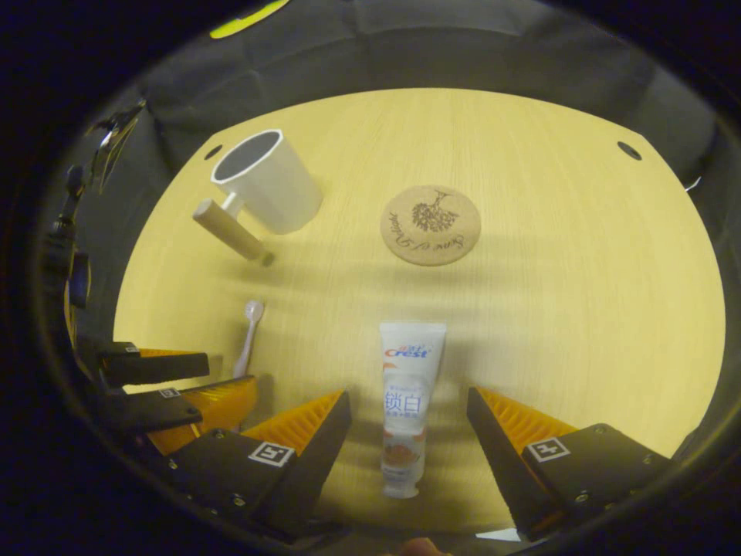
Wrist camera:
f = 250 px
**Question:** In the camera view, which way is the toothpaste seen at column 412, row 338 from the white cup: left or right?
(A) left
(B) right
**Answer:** B

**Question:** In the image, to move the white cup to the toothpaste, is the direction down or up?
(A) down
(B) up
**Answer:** A

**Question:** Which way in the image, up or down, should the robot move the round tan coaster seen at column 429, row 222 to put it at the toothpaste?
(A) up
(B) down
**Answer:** B

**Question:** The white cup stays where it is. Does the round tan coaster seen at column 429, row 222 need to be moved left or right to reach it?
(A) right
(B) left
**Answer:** B

